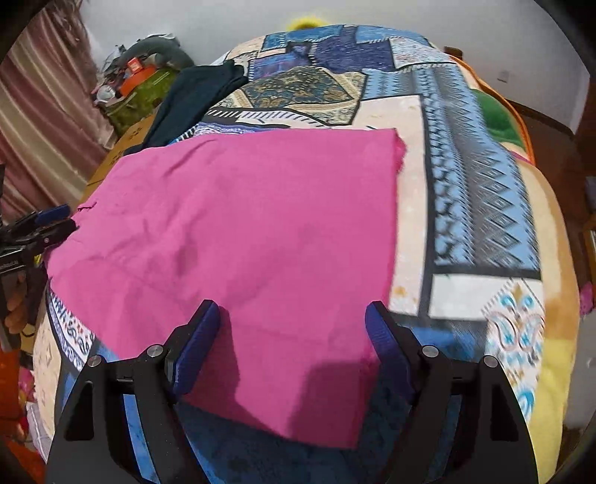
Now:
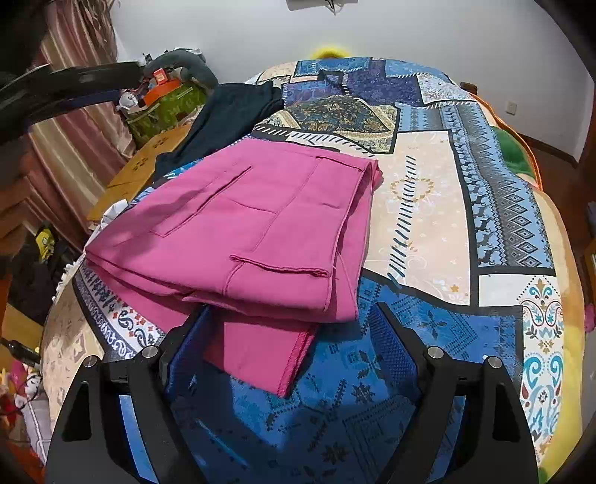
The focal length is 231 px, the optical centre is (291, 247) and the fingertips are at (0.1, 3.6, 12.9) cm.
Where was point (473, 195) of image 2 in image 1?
[438, 170]
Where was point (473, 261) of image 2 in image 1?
[428, 257]
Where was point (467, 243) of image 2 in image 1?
[424, 233]
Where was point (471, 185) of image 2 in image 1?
[436, 158]
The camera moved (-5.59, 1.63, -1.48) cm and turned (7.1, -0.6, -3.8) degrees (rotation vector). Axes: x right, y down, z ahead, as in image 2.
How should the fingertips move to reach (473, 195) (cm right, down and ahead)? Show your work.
Same point in image 1: (438, 170)
Lens distortion: too large to triangulate
Estimated depth ~ 16.9 cm
Right of the camera ~ 17.9 cm
Down from the camera ~ -5.1 cm
Offset = (right, down, depth) - fingertips = (17.9, -5.1, 16.9) - (0.1, 3.6, 12.9) = (17.8, -8.7, 4.0) cm
Between the fingers? no
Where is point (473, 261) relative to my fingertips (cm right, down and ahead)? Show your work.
Same point in image 1: (428, 257)
Lens distortion: too large to triangulate
Estimated depth ~ 13.9 cm
Right of the camera ~ 14.3 cm
Down from the camera ~ 1.2 cm
Offset = (right, down, depth) - fingertips = (14.3, 1.2, 13.9) - (0.1, 3.6, 12.9) = (14.2, -2.4, 1.0) cm
Between the fingers? no
